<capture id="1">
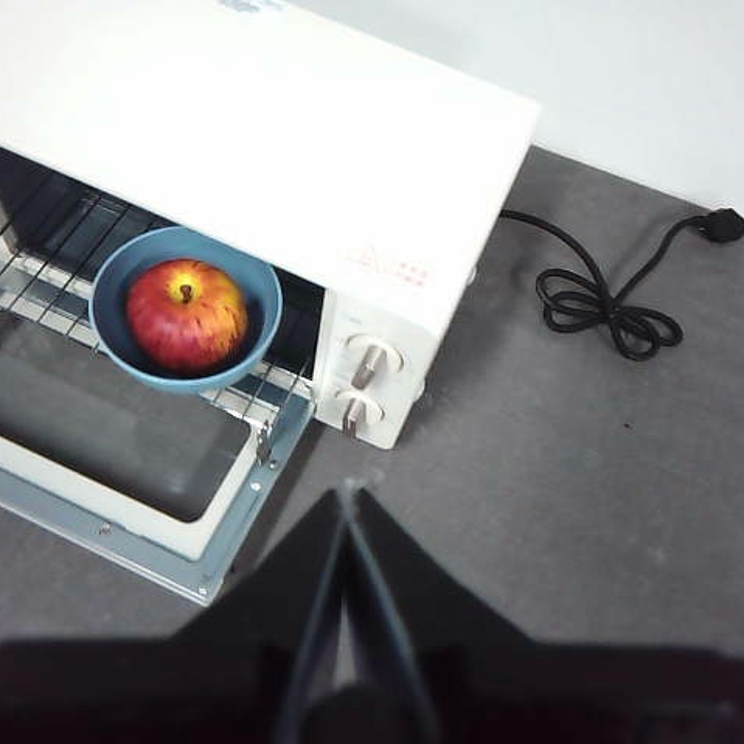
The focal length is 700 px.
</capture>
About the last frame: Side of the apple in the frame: left.
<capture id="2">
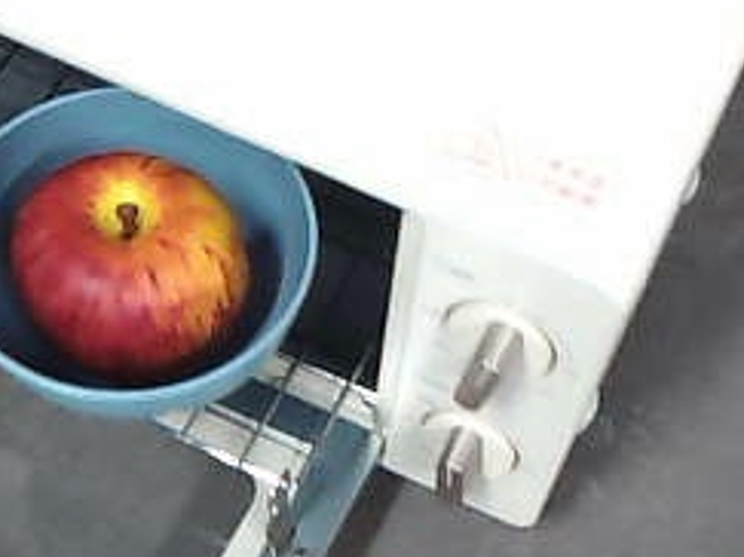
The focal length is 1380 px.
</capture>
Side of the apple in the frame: left.
